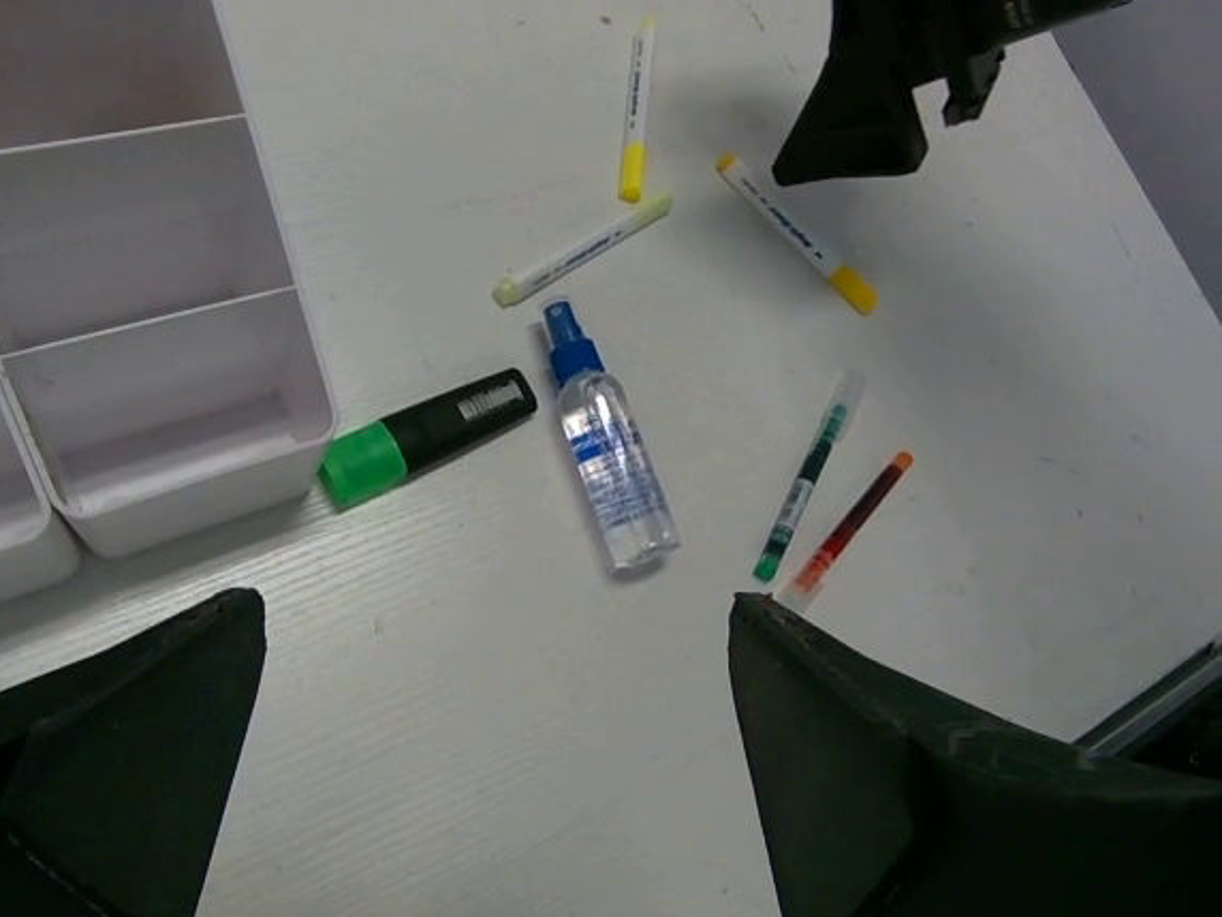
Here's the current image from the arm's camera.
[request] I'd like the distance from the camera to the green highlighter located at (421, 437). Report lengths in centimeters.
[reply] The depth is 36.3 centimeters.
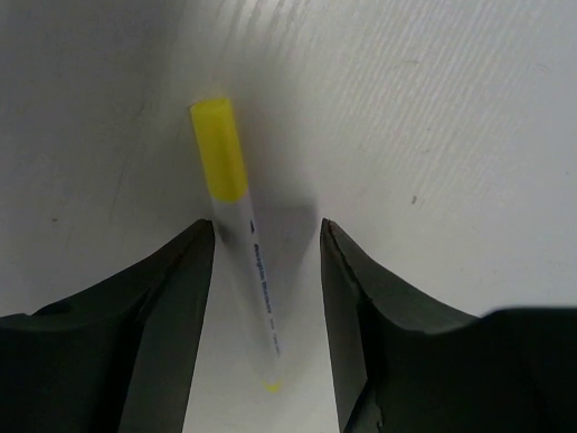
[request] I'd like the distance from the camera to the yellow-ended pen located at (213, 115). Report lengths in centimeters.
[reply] The depth is 13.0 centimeters.
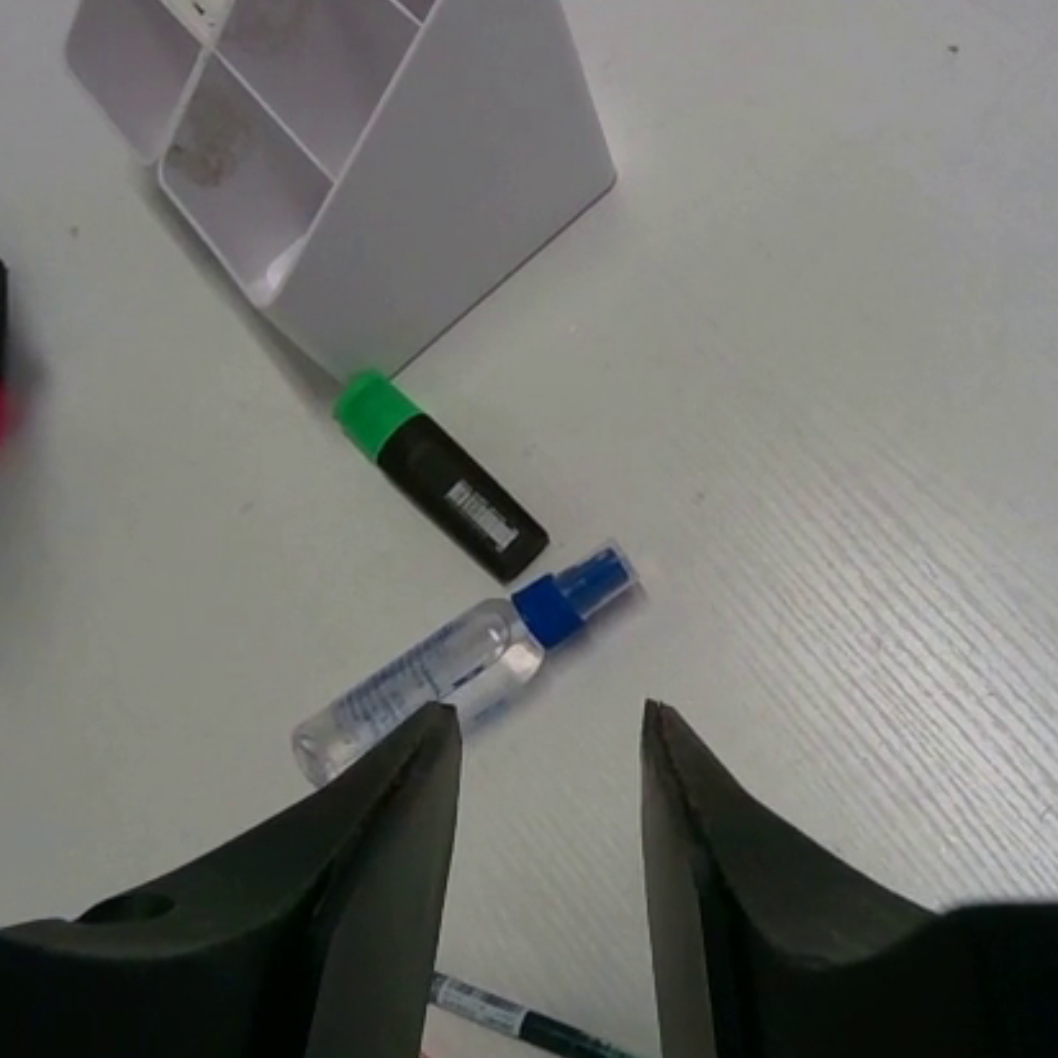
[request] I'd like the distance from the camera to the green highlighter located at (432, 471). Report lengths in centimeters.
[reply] The depth is 37.4 centimeters.
